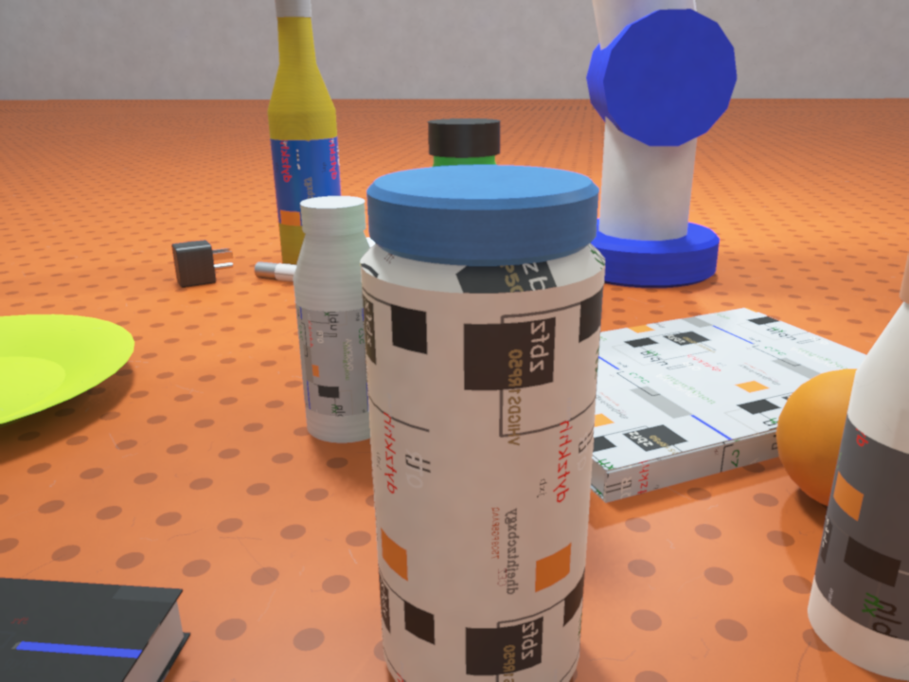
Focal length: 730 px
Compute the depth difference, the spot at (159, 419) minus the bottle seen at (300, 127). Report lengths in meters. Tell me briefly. Roughly -0.237 m.
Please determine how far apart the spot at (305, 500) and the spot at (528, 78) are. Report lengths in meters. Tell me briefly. Around 3.353 m.
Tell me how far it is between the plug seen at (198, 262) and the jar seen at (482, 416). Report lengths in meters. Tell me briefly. Approximately 0.507 m.
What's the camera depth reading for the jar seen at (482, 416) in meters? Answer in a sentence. I'd estimate 0.172 m.
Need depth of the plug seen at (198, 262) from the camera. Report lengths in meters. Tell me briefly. 0.619 m from the camera.
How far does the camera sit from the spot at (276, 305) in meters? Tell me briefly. Close to 0.576 m.
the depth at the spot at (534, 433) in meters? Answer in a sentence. The depth is 0.176 m.
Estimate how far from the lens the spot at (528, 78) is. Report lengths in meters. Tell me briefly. Somewhere near 3.389 m.
